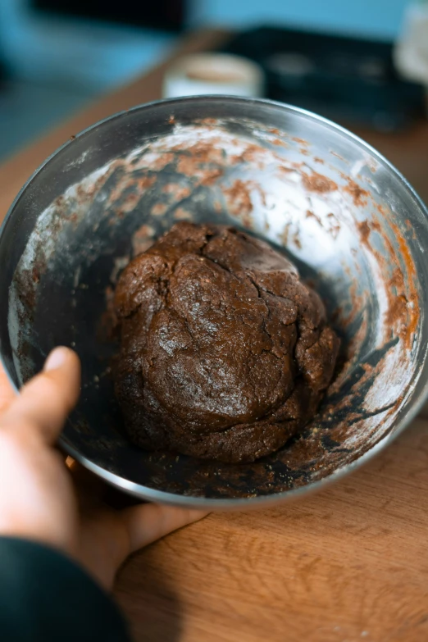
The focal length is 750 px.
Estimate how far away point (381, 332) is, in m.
0.418
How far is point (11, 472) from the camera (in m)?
0.306
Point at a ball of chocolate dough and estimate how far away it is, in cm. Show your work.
Location: (218, 345)
Opposite edges: (187, 222), (248, 460)
Apparent size = √((248 − 187)² + (460 − 222)²) = 246 px
Actual size ≈ 13.5 cm
Distance = focal length × actual size ÷ apparent size = 750 × 13.5 ÷ 246 = 41.2 cm
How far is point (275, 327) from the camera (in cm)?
41.4
